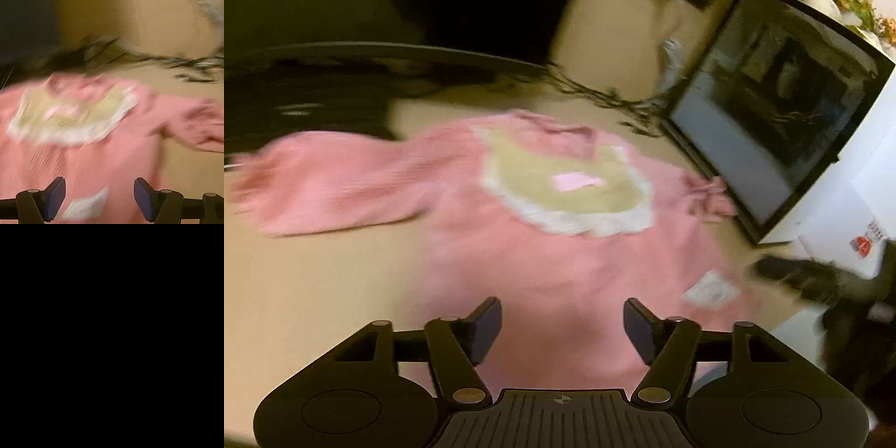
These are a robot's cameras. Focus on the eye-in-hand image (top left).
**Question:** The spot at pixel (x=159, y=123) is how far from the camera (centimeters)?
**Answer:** Depth: 27.4 centimeters.

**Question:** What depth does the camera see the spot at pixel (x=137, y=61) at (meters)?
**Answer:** Estimated at 0.533 meters.

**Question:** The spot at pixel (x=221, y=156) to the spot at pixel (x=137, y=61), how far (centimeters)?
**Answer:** 35.8 centimeters or so.

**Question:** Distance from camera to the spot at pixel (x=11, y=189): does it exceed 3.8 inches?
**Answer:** yes

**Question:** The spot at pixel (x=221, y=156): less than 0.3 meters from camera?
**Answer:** yes

